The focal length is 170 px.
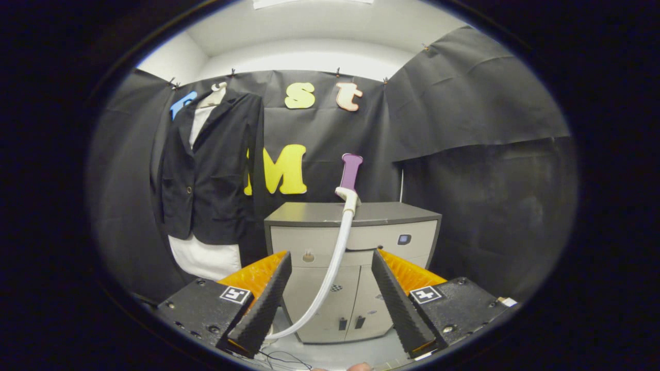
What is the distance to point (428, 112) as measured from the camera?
629 millimetres

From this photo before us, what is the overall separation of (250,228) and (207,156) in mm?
313

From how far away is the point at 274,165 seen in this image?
35.22 inches

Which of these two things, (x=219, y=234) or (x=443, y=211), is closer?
(x=219, y=234)

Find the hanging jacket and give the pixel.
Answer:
(209, 170)

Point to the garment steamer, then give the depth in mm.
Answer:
(350, 180), 1010 mm

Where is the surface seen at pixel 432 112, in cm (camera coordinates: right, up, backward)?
(46.1, 40.9, -60.4)

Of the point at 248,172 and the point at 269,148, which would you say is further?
the point at 269,148

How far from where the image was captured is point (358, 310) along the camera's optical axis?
44.8 centimetres

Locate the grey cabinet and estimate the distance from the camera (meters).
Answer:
[353,268], 0.431 meters

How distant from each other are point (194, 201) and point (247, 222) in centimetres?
21.0

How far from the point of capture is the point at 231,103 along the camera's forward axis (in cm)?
45.4

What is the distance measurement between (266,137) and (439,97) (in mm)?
954

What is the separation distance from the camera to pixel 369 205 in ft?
2.181

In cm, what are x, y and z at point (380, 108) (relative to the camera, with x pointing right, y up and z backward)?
(32.0, 63.4, -99.9)

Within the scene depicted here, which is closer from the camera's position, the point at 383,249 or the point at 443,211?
the point at 383,249

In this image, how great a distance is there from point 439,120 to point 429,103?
0.130m

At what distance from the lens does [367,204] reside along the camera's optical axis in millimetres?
712

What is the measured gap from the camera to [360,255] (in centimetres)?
42.9

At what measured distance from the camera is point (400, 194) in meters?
1.000
